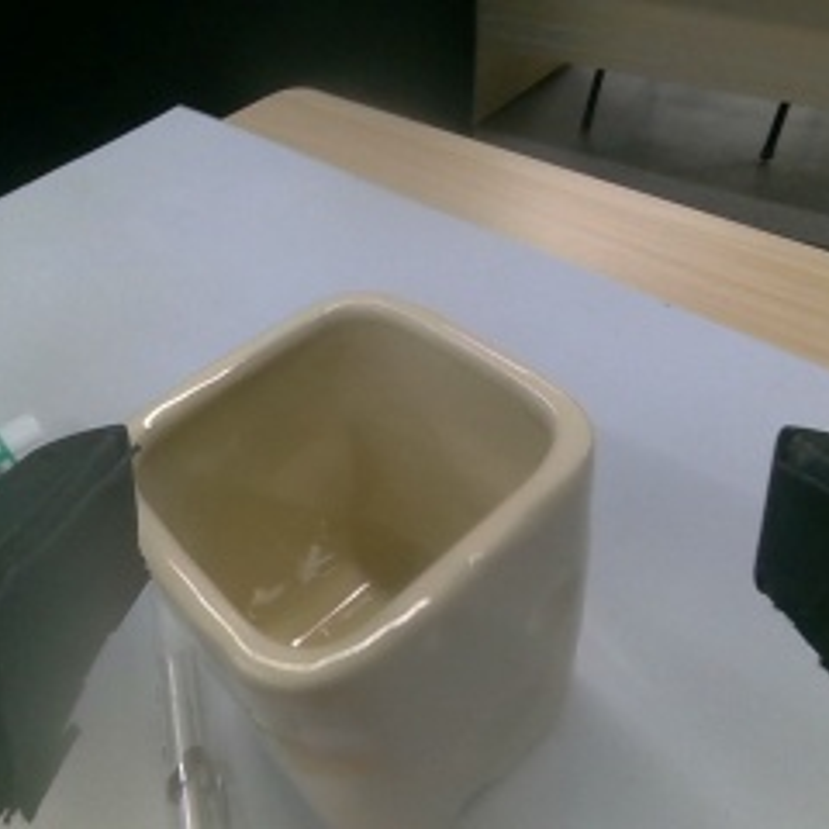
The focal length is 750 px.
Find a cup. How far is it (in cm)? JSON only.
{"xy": [367, 457], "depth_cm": 21.3}
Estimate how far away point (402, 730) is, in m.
0.13
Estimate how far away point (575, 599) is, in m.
0.16
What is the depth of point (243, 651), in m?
0.12
